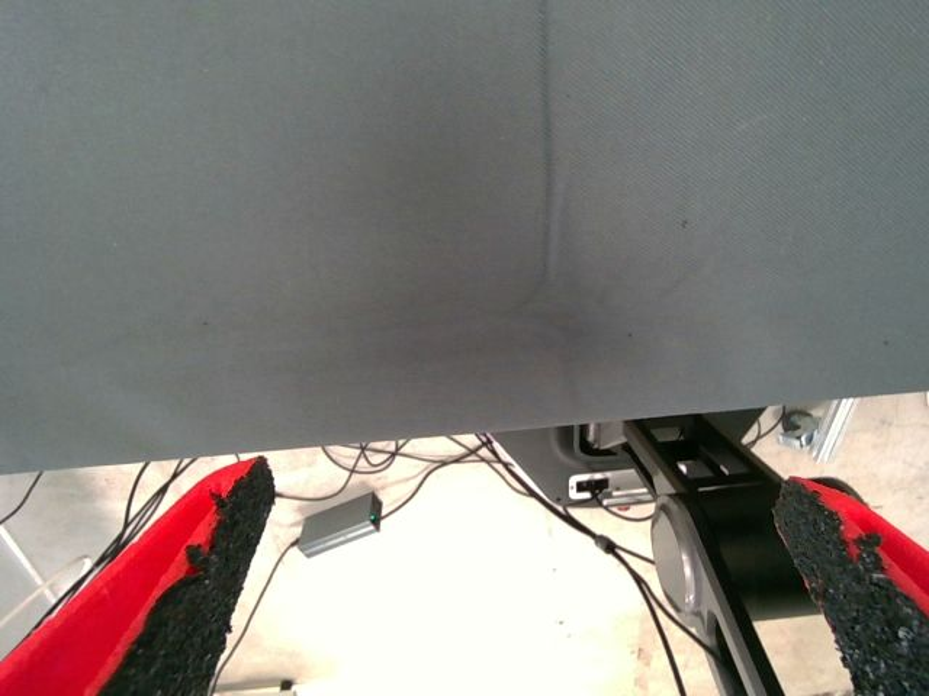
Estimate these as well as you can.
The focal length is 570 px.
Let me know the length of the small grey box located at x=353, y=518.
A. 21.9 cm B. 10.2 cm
A.
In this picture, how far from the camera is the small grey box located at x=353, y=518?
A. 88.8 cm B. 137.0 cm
B.
